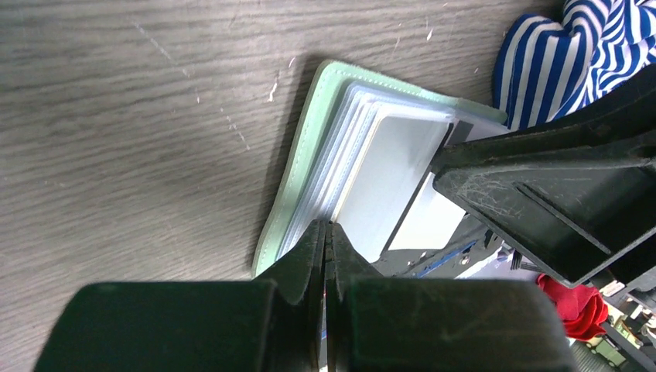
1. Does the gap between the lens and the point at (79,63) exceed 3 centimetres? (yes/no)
Yes
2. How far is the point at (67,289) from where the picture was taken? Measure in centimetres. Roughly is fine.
~11 centimetres
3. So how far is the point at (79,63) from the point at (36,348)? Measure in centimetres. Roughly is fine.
~10 centimetres
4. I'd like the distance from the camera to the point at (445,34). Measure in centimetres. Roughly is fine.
~15 centimetres
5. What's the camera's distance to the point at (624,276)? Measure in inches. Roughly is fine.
~6 inches
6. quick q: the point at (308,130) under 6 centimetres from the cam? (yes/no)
No
